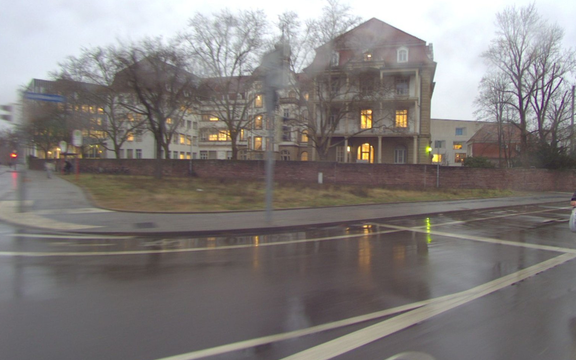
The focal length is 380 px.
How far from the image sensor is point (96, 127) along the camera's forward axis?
5246 cm

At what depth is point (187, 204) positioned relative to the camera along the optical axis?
1358 centimetres

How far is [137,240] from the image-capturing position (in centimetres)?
858

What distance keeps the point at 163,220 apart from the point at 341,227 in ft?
16.6

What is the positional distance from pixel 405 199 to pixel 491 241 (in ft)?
32.9

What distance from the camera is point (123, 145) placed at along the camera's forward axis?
73281mm

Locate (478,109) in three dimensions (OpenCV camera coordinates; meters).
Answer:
(35.42, -12.65, 68.08)

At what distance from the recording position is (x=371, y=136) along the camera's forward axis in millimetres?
51348

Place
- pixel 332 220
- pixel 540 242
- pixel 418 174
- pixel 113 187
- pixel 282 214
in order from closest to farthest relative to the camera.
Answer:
pixel 540 242 < pixel 332 220 < pixel 282 214 < pixel 113 187 < pixel 418 174

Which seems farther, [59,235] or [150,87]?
[150,87]

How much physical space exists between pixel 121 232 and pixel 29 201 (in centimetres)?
651

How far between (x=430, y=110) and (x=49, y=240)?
48344 millimetres

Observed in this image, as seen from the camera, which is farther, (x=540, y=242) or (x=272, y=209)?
(x=272, y=209)

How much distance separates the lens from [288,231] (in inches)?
420

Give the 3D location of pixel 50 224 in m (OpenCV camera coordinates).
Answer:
(-6.06, 1.10, 10.00)

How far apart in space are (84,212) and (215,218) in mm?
3987

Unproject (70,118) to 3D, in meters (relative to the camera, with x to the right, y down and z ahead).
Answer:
(-32.49, -8.82, 58.21)

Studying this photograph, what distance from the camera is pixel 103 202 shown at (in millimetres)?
13720

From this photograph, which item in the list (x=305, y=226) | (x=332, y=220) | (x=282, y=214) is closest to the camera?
(x=305, y=226)

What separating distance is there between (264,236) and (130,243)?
9.78 ft

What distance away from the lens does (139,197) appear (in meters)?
14.8

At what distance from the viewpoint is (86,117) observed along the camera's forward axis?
5725 cm

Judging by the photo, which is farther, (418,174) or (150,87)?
(418,174)
